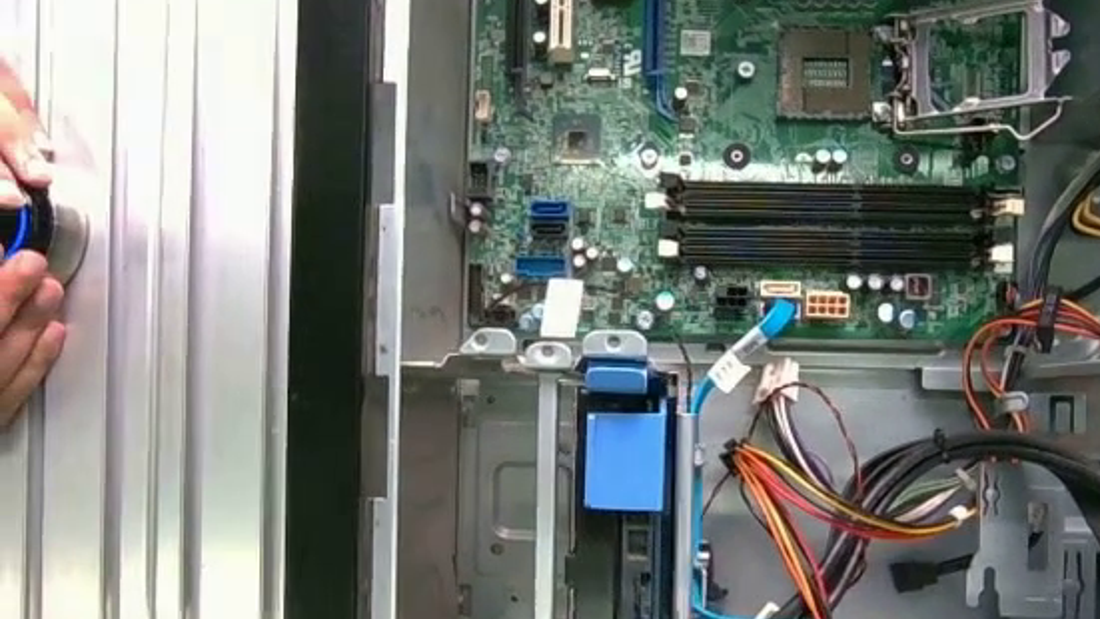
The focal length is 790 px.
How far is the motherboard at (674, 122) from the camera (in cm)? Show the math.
Actual size ~ 23.3 cm
Endpoints: (472, 121), (1015, 126)
Size in the image = sqrt((1015 - 472)**2 + (126 - 121)**2) = 543 px
Distance from the camera = focal length * actual size / size in the image = 790 * 23.3 / 543 = 33.9 cm
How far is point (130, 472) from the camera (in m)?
0.378
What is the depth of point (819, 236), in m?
0.343
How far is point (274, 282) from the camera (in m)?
0.378
